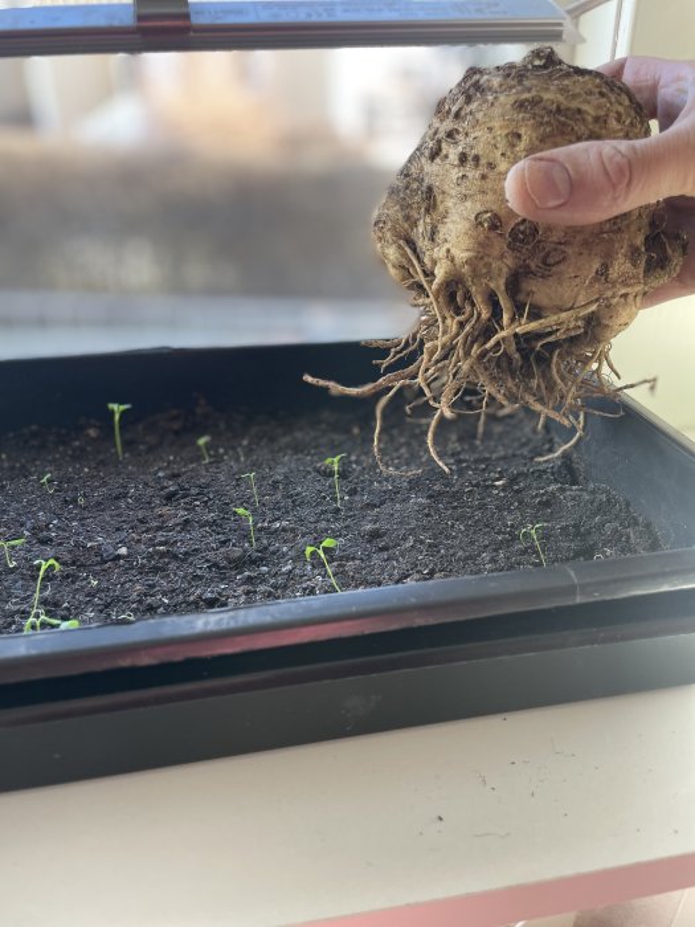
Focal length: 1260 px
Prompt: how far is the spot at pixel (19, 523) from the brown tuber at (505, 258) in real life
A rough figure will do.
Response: The actual distance between the brown tuber at (505, 258) and the spot at pixel (19, 523) is close to 0.23 meters.

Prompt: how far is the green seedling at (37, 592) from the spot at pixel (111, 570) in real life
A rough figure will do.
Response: The actual distance between the spot at pixel (111, 570) and the green seedling at (37, 592) is close to 0.03 meters.

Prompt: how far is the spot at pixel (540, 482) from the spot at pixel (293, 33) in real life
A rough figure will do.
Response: The actual distance between the spot at pixel (293, 33) and the spot at pixel (540, 482) is close to 0.22 meters.

